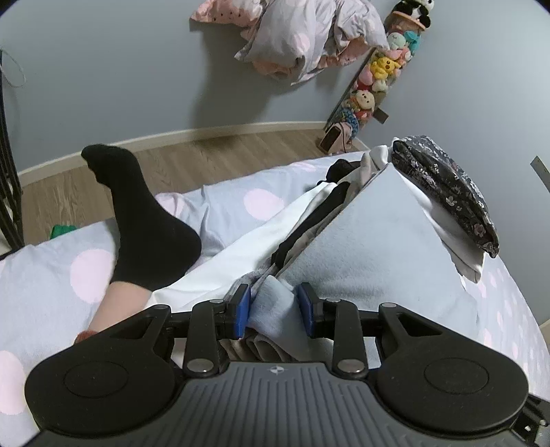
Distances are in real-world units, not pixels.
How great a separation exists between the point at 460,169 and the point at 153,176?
108.4 centimetres

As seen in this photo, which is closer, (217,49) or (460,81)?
(217,49)

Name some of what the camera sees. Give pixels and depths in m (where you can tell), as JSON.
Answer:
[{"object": "black sock", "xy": [148, 224], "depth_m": 0.254}, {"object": "folded light blue garment", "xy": [378, 248], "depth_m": 0.164}, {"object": "pink-dotted sheet", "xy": [52, 285]}]

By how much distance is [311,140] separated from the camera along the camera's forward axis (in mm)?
1706

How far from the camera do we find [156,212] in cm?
26.4

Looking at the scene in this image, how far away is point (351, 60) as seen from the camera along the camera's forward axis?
1193mm

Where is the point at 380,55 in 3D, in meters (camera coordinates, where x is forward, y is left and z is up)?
(1.357, -0.726, 1.197)

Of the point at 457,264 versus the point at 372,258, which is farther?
the point at 457,264

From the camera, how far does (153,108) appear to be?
929 mm

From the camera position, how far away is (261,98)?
128.1 centimetres

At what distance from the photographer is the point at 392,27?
1.209 metres

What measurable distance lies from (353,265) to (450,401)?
0.367ft

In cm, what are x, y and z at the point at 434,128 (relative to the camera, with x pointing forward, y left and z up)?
(144.6, -112.1, 70.9)

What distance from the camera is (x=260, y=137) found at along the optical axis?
149.0 centimetres

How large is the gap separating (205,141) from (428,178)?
1181mm

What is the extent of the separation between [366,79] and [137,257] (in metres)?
1.863

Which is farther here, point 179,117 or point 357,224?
point 179,117

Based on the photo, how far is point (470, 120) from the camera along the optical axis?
4.071 feet
